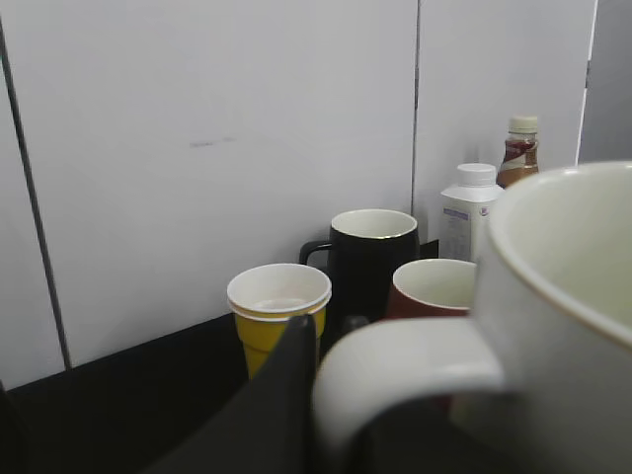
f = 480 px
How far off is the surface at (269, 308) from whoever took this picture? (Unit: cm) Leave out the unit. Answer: 34.0
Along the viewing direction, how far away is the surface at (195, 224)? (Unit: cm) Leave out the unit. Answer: 43.4
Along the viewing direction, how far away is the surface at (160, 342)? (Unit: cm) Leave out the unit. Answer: 42.0
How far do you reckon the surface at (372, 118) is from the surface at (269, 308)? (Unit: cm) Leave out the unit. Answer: 27.9
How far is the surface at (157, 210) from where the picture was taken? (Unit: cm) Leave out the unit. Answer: 41.1
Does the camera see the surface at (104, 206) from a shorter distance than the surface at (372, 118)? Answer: yes
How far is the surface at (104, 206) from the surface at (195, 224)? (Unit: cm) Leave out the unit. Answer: 7.9
